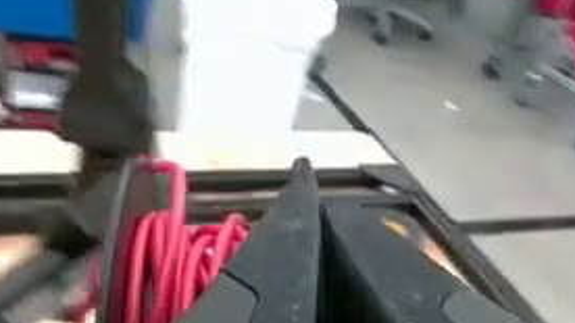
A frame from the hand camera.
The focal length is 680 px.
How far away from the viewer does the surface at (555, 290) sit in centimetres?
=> 211 centimetres
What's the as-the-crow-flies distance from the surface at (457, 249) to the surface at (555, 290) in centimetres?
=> 152 centimetres
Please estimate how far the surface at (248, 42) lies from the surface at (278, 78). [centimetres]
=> 16 centimetres
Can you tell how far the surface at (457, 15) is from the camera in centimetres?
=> 444 centimetres
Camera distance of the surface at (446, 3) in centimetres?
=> 461 centimetres
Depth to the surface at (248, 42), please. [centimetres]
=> 181 centimetres
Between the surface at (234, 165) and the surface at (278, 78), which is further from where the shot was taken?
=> the surface at (278, 78)
